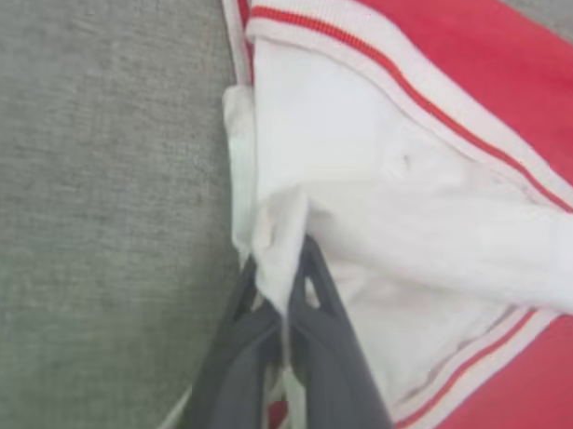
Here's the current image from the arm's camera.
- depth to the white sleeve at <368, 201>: 11.6 centimeters
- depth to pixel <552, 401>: 16.5 centimeters
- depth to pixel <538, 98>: 16.9 centimeters
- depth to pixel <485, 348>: 14.5 centimeters
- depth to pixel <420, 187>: 13.5 centimeters
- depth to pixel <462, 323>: 14.3 centimeters
